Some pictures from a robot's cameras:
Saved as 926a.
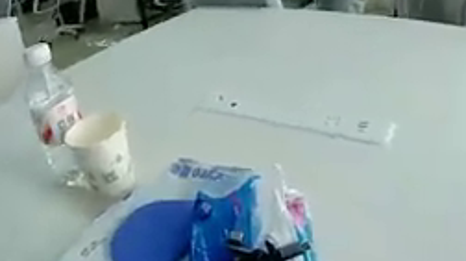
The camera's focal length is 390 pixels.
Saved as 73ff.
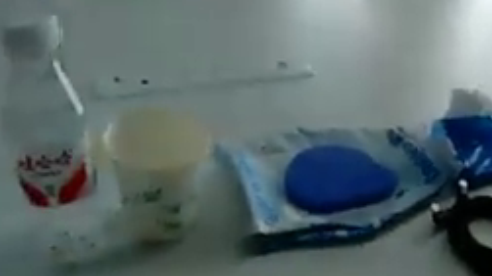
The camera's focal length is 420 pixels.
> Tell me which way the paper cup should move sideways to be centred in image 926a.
right
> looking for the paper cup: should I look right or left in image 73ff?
left
